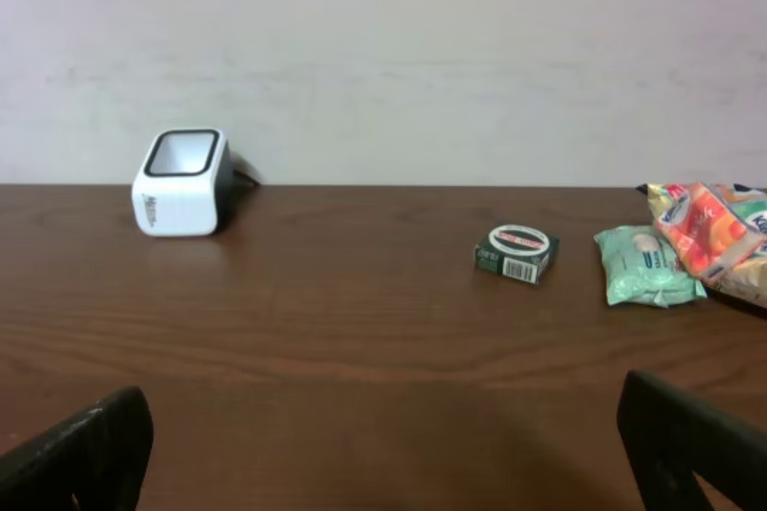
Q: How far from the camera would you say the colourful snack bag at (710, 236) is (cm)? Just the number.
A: 35.9
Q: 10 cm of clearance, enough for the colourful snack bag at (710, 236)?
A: yes
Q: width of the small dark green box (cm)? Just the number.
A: 6.7
